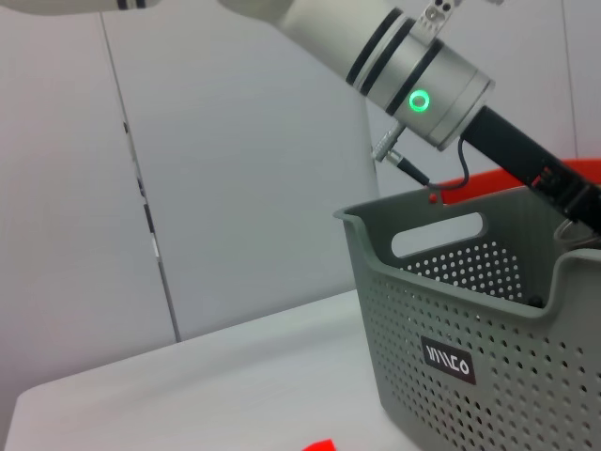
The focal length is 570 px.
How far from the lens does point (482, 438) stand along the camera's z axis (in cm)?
37.5

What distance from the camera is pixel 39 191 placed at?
80.5 centimetres

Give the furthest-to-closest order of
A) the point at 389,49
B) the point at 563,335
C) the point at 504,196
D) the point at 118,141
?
the point at 118,141 → the point at 504,196 → the point at 389,49 → the point at 563,335

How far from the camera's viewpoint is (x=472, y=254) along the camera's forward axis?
0.596m

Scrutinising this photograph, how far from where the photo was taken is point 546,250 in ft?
1.957

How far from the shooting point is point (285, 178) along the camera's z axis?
904 millimetres

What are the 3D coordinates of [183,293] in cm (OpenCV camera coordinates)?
(-19.0, 10.2, 88.2)

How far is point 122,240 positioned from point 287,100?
0.329 meters

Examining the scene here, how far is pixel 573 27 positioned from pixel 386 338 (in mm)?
388

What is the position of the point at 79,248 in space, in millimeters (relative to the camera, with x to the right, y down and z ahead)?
(-329, 30, 831)

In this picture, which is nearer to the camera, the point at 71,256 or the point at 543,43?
the point at 543,43

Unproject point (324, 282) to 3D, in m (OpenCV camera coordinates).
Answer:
(0.030, 0.091, 0.947)

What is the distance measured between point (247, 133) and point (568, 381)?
66.5 centimetres

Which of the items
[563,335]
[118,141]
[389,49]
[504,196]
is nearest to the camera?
[563,335]

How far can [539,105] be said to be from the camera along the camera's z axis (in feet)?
2.166

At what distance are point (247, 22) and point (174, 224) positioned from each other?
12.70 inches

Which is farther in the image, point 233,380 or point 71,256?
point 71,256

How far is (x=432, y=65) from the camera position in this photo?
433 millimetres

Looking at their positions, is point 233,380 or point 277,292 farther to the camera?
point 277,292

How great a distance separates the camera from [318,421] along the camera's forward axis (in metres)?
0.554

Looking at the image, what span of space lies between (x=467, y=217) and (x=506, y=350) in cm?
50.0

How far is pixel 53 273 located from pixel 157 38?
1.211 ft

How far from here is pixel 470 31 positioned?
0.723 metres
